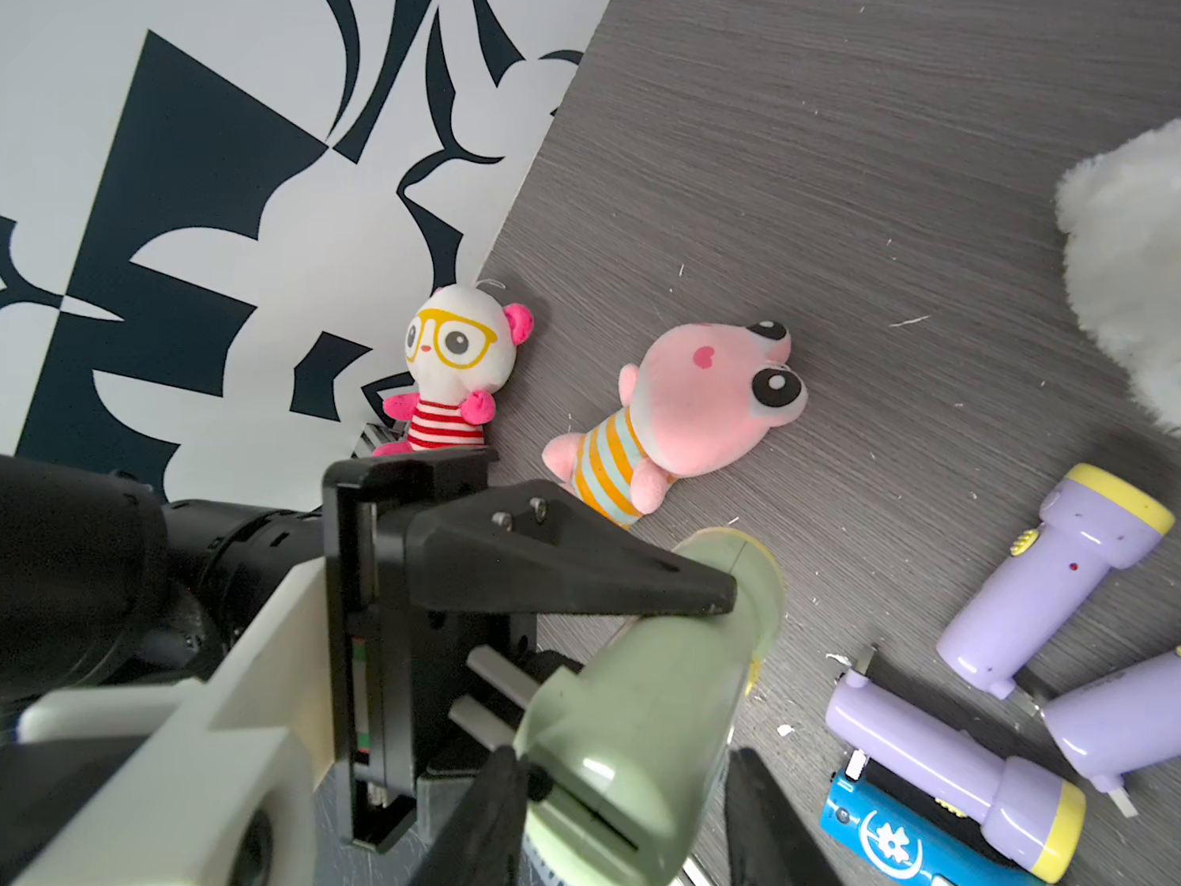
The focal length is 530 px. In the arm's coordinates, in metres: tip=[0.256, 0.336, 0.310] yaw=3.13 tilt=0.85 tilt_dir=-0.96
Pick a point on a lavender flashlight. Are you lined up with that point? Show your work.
Lavender flashlight: pixel (1103, 525)
Going straight down, the gripper lands at: (639, 772)
Gap right in the picture: about 0.101 m
Gap up in the picture: about 0.058 m
Picture right, in the arm's axes = (cos(yaw), sin(yaw)) = (cos(3.13), sin(3.13)) = (-1.000, 0.012)
Picture up, in the arm's axes = (-sin(yaw), cos(yaw)) = (-0.012, -1.000)
Move = gap right * picture right + gap up * picture up = 0.101 * (-1.000, 0.012) + 0.058 * (-0.012, -1.000) = (-0.102, -0.057) m
Goal = tip + move = (0.256, 0.336) + (-0.102, -0.057) = (0.154, 0.279) m
Length of the move = sqrt((-0.102)^2 + (-0.057)^2) = 0.117 m
Lined up (within 0.02 m)? 0.117 >= 0.02, so no
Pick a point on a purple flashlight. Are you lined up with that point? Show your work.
Purple flashlight: pixel (1024, 805)
Going straight down, the gripper lands at: (639, 772)
Gap right in the picture: about 0.058 m
Gap up in the picture: about -0.066 m
Picture right, in the arm's axes = (cos(yaw), sin(yaw)) = (cos(3.13), sin(3.13)) = (-1.000, 0.012)
Picture up, in the arm's axes = (-sin(yaw), cos(yaw)) = (-0.012, -1.000)
Move = gap right * picture right + gap up * picture up = 0.058 * (-1.000, 0.012) + (-0.066) * (-0.012, -1.000) = (-0.057, 0.067) m
Goal = tip + move = (0.256, 0.336) + (-0.057, 0.067) = (0.199, 0.403) m
Length of the move = sqrt((-0.057)^2 + 0.067^2) = 0.088 m
Lined up (within 0.02 m)? 0.088 >= 0.02, so no
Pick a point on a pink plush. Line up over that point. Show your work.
Pink plush: pixel (714, 390)
Going straight down, the gripper lands at: (639, 772)
Gap right in the picture: about -0.080 m (measured parallel to the ground, though from here the point appears right of the landing spot)
Gap up in the picture: about 0.141 m
Picture right, in the arm's axes = (cos(yaw), sin(yaw)) = (cos(3.13), sin(3.13)) = (-1.000, 0.012)
Picture up, in the arm's axes = (-sin(yaw), cos(yaw)) = (-0.012, -1.000)
Move = gap right * picture right + gap up * picture up = -0.080 * (-1.000, 0.012) + 0.141 * (-0.012, -1.000) = (0.078, -0.142) m
Goal = tip + move = (0.256, 0.336) + (0.078, -0.142) = (0.334, 0.194) m
Length of the move = sqrt(0.078^2 + (-0.142)^2) = 0.162 m
Already lined up (within 0.02 m)? 0.162 >= 0.02, so no
